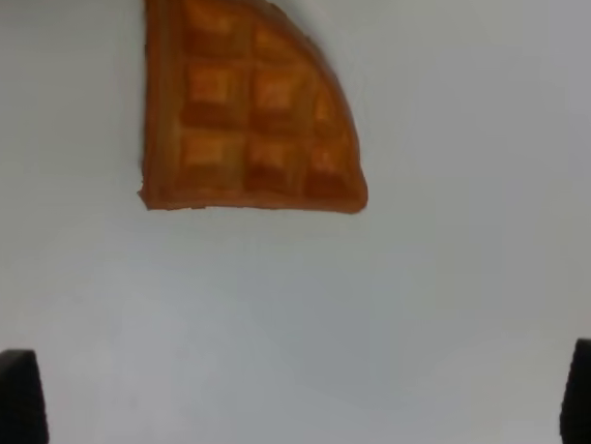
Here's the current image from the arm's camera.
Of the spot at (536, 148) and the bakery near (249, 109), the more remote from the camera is the spot at (536, 148).
